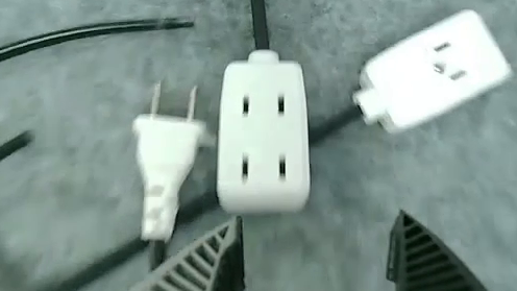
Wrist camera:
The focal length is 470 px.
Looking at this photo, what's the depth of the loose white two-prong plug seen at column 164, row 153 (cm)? 15.7cm
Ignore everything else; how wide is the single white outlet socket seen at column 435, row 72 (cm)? 3.2cm
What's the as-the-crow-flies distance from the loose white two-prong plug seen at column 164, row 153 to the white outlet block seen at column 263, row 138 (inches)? 1.3in
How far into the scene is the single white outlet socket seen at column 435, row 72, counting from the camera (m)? 0.177m
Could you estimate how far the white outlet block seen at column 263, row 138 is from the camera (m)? 0.155m
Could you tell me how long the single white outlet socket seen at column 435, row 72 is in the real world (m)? 0.058m
